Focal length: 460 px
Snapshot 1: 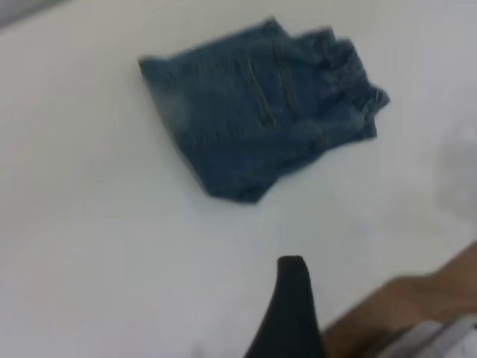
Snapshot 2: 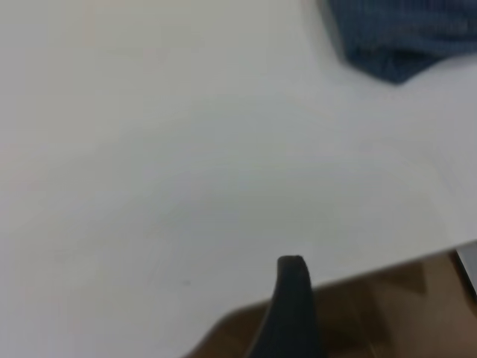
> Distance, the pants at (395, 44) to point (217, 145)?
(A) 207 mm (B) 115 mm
(A) 207 mm
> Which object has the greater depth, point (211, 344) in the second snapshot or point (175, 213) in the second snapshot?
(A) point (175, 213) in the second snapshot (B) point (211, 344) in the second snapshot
(A) point (175, 213) in the second snapshot
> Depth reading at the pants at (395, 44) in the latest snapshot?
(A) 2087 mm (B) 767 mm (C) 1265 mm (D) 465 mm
(D) 465 mm
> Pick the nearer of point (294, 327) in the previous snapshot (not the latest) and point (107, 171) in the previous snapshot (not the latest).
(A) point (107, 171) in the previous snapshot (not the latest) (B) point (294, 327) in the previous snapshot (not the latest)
(B) point (294, 327) in the previous snapshot (not the latest)
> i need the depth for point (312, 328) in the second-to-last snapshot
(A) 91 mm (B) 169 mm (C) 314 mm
(A) 91 mm
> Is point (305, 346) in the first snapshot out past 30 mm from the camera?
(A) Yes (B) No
(A) Yes
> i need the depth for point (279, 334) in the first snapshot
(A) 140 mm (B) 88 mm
(B) 88 mm
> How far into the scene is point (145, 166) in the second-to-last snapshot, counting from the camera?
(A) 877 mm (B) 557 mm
(B) 557 mm
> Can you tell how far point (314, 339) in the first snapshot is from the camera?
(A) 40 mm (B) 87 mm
(B) 87 mm
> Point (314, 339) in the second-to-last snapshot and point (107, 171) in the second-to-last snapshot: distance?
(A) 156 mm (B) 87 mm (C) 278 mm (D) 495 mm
(D) 495 mm
